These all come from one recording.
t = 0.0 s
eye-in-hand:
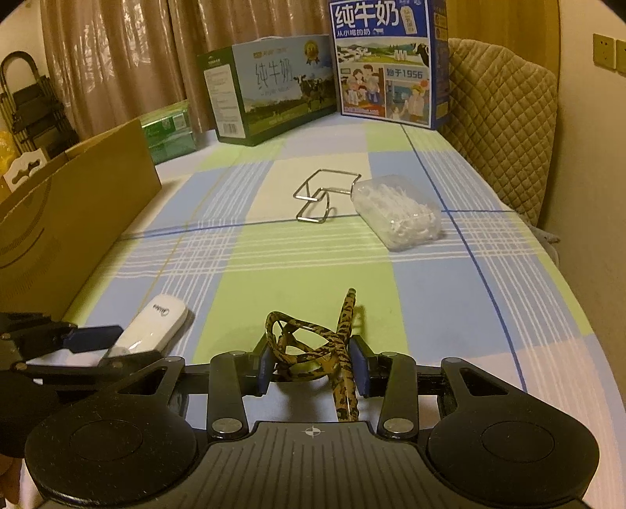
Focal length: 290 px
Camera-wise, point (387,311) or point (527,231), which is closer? Point (387,311).
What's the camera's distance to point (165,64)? About 113.6 centimetres.
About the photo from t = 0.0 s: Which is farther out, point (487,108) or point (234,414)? Point (487,108).
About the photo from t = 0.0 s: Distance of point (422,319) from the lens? About 19.7 centimetres.
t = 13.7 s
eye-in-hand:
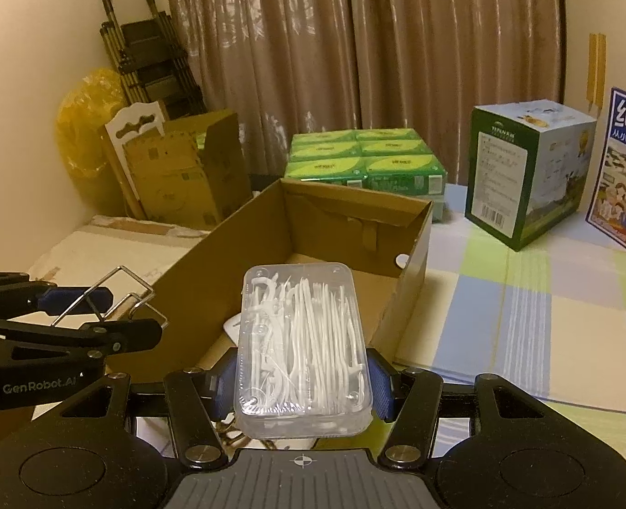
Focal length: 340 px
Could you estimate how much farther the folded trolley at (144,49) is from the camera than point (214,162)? About 26.0 centimetres.
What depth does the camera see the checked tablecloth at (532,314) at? About 38.2 centimetres.
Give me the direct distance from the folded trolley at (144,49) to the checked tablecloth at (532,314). About 193.6 centimetres.
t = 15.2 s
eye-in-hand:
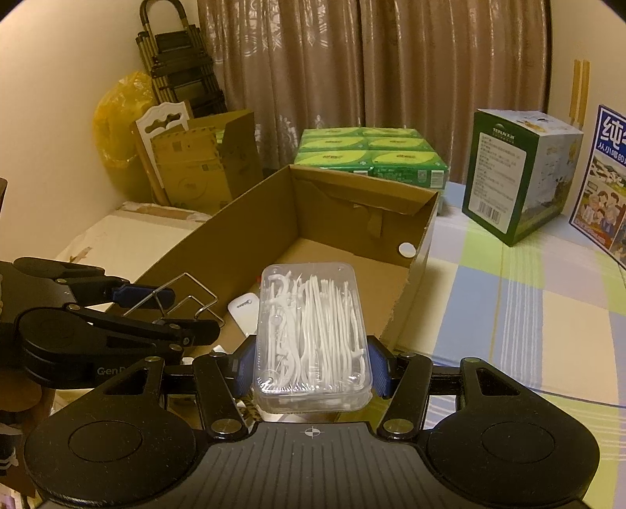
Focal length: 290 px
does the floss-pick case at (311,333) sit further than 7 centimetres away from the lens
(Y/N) Y.
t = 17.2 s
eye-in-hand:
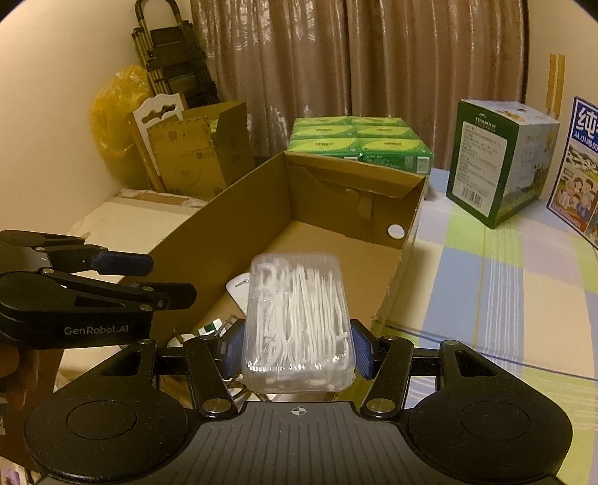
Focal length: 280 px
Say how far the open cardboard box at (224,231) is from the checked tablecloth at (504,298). About 39.3 centimetres.
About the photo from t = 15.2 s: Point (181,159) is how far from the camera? About 108.4 centimetres.
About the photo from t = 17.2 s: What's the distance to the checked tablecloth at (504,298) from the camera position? About 31.3 centimetres.
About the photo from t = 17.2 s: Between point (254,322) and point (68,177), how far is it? About 154.4 centimetres.
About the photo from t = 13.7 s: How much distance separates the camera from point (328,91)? About 148.0 centimetres.
